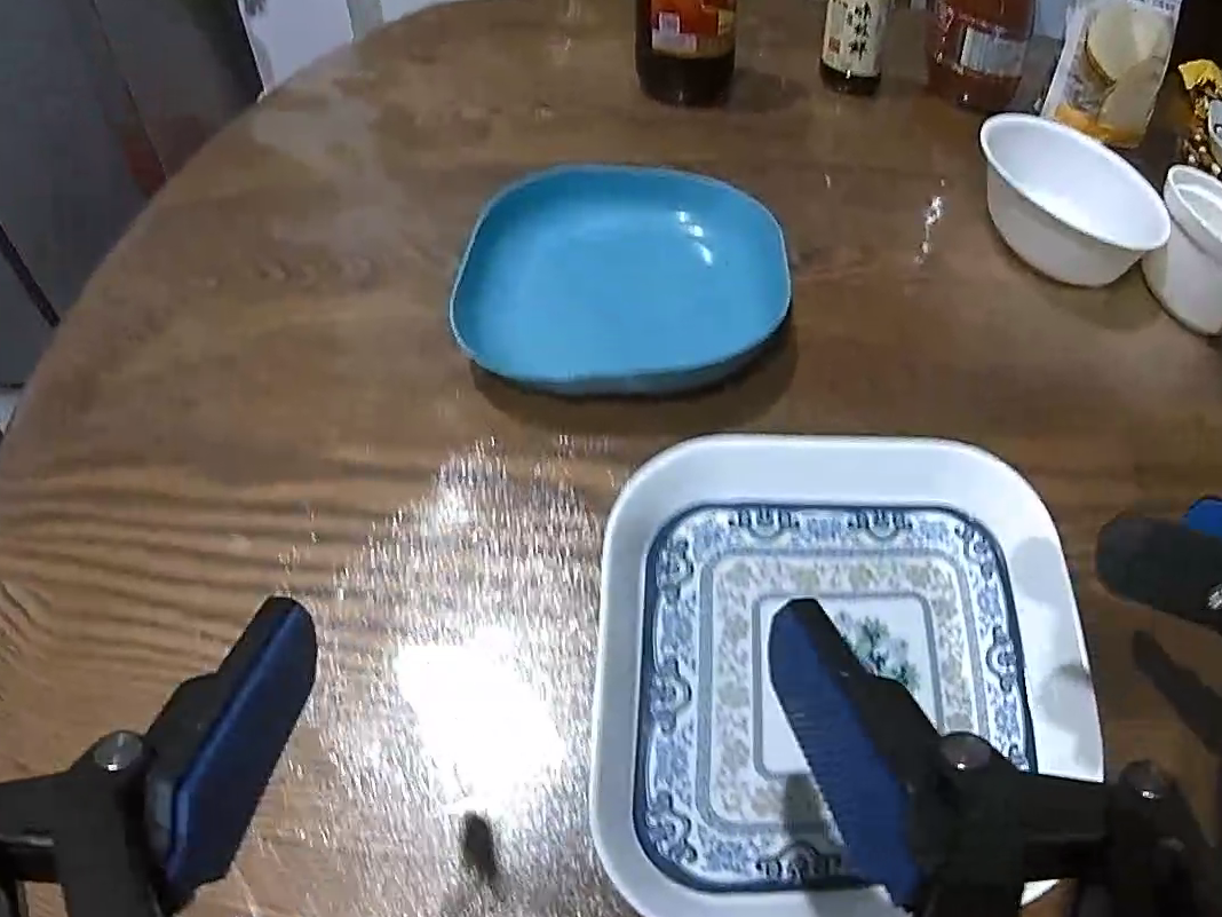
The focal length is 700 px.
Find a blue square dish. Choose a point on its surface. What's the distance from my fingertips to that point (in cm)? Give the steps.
Where the fingertips would meet: pixel (550, 605), depth ≈ 13.1 cm
Blue square dish: pixel (624, 277), depth ≈ 29.7 cm
Ahead = object depth − fingertip depth = 29.7 − 13.1 = 16.6 cm
Right of the fingertips ≈ 3.1 cm
Down from the fingertips ≈ -9.7 cm
Total distance = √(ahead² + right² + down²) = √(16.6² + 3.1² + (-9.7)²) = 19.5 cm
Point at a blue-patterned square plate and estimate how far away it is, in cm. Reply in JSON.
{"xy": [847, 592], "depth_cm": 19.5}
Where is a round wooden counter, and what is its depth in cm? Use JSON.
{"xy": [275, 317], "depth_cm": 30.8}
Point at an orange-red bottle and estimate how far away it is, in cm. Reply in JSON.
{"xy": [986, 2], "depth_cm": 33.2}
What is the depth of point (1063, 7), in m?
1.080
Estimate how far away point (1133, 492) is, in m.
0.212
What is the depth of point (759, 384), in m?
0.261
